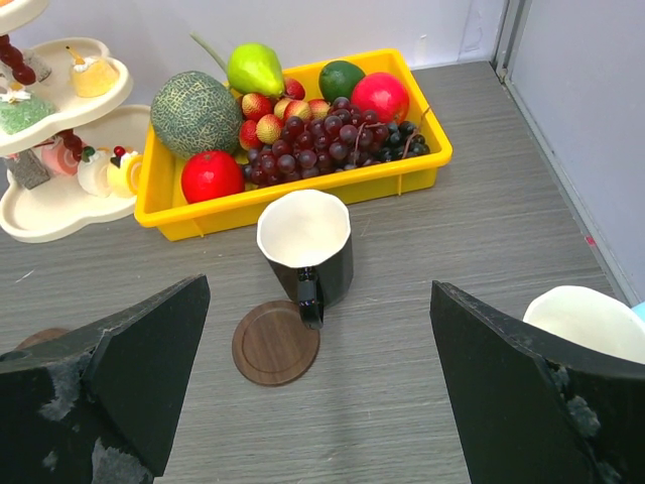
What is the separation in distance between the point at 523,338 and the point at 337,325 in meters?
0.325

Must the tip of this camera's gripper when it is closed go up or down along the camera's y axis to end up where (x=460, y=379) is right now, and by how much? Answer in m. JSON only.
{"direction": "down", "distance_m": 0.023}

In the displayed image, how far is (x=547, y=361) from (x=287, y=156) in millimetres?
384

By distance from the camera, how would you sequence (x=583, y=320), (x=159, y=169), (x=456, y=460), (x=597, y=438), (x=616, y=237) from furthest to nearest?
(x=159, y=169)
(x=616, y=237)
(x=456, y=460)
(x=583, y=320)
(x=597, y=438)

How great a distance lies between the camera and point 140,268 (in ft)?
1.574

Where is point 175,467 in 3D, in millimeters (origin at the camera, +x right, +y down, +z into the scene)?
(-131, 200, 346)

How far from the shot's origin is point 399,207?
48.7 cm

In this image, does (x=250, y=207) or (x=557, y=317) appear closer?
(x=557, y=317)

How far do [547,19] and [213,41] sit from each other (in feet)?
1.627

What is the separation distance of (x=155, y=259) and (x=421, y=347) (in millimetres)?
330

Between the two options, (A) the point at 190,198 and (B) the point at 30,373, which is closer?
(B) the point at 30,373

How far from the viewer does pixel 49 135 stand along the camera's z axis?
0.446 m

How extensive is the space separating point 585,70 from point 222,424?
569 millimetres

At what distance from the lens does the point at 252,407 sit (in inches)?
14.52

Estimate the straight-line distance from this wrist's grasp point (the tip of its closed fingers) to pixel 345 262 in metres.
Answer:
0.203

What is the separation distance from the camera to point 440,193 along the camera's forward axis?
0.493 m

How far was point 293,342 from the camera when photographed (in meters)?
0.395

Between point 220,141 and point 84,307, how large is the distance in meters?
0.257

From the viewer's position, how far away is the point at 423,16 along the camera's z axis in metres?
0.618

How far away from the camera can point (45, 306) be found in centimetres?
46.5

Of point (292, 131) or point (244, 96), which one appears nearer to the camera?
point (292, 131)

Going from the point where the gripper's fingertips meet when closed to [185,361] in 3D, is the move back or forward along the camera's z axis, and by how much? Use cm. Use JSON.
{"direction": "back", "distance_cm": 2.0}

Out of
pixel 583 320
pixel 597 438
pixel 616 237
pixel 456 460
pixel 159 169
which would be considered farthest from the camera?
pixel 159 169

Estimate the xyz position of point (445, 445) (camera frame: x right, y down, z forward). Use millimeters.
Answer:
(103, 172, 331)

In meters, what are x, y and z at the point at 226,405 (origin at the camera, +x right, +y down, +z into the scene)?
(-0.093, 0.156, 0.372)

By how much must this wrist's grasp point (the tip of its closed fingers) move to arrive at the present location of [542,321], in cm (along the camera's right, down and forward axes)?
(16.1, 4.0, 13.4)

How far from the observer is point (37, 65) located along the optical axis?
0.500 meters
